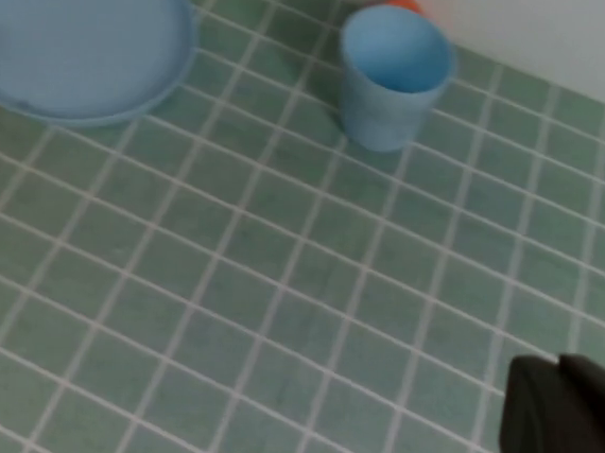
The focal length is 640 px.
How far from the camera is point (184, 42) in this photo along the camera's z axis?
0.542m

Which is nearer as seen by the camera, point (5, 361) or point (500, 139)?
point (5, 361)

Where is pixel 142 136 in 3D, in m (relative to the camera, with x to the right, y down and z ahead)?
(-0.124, -0.070, 0.495)

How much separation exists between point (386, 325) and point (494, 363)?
3.15 inches

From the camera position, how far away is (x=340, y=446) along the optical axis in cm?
41.1

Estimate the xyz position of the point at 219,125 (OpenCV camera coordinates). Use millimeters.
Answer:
(-67, -81, 514)

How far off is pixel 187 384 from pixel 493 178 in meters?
0.300

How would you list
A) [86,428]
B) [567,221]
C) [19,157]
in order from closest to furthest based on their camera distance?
[86,428] → [19,157] → [567,221]

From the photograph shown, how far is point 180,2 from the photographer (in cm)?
55.7

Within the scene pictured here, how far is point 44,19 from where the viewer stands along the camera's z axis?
52.5 centimetres

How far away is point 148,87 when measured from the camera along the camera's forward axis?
514 mm

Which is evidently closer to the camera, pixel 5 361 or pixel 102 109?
pixel 5 361

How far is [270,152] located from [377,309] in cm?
15.1

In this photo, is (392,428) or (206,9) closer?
(392,428)

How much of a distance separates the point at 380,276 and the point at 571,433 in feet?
1.279

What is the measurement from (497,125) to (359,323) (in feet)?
0.759

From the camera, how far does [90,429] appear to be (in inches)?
15.36

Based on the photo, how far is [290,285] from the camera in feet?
1.500

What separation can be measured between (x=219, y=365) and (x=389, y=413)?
0.382 feet

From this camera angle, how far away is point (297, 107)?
0.537 m

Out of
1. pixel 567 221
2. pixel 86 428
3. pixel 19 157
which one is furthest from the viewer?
pixel 567 221

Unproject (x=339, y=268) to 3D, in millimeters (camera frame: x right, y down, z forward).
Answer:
(27, 31, 471)

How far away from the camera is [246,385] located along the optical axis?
1.370 ft
